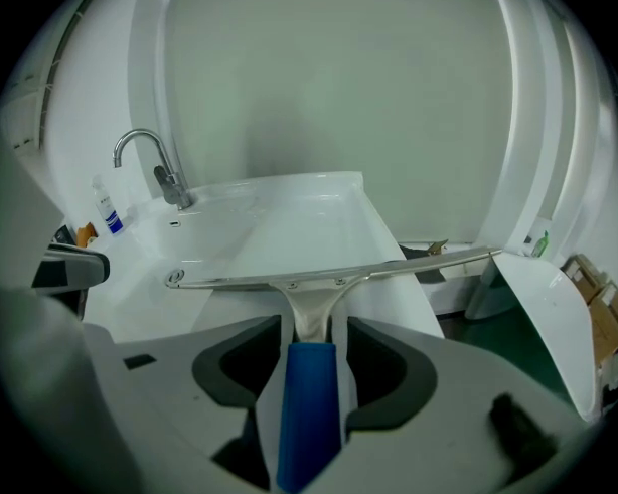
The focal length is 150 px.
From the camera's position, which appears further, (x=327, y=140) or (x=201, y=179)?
(x=201, y=179)

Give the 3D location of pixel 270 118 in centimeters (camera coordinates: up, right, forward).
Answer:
(46.4, -14.2, 44.1)

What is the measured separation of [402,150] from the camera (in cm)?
46.1

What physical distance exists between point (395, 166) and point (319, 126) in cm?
32.3

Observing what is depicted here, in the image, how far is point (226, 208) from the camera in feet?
1.233

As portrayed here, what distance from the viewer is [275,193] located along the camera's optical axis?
15.09 inches

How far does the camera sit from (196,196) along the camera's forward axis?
40.4cm

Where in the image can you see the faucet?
(171, 187)

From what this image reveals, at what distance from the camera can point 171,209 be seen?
39.3 cm

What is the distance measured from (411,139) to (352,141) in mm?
228

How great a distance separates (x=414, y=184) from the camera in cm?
53.1

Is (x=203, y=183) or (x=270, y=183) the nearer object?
(x=270, y=183)

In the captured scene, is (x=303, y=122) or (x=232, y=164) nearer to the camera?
(x=303, y=122)

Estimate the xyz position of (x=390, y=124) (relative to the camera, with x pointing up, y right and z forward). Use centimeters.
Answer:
(43.7, 28.8, 41.2)

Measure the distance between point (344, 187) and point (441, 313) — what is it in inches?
40.07

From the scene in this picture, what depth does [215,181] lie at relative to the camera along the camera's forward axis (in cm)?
60.2

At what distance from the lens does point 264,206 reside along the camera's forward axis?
0.367m

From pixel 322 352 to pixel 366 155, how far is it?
61.6cm
